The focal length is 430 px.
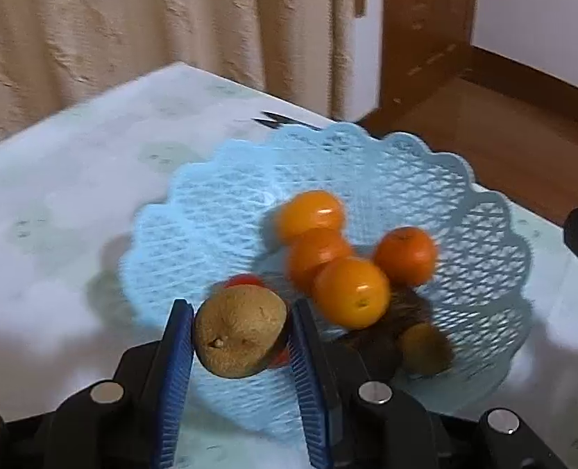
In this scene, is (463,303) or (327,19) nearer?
(463,303)

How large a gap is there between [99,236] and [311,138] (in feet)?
0.558

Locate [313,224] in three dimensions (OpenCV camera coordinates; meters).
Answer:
(0.015, -0.006, 0.255)

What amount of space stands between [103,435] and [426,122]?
6.338 ft

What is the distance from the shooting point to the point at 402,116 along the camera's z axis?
5.929 feet

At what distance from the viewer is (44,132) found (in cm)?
38.8

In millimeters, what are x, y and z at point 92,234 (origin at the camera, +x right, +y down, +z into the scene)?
(-146, 2, 295)

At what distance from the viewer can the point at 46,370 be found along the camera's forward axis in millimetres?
215

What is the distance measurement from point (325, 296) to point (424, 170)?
124 mm

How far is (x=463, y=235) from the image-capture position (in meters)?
0.246

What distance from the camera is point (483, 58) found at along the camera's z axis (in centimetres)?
208.9

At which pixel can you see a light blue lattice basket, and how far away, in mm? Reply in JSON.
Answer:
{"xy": [474, 197], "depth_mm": 243}

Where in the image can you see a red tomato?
(245, 280)

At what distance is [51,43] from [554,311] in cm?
66.0

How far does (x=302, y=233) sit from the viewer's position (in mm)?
244

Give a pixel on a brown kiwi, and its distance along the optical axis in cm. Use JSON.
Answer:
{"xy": [240, 330], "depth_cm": 10.9}

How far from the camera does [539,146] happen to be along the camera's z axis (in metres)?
1.713

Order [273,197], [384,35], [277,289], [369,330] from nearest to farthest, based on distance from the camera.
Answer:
[369,330], [277,289], [273,197], [384,35]

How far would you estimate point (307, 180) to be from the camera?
0.294 metres
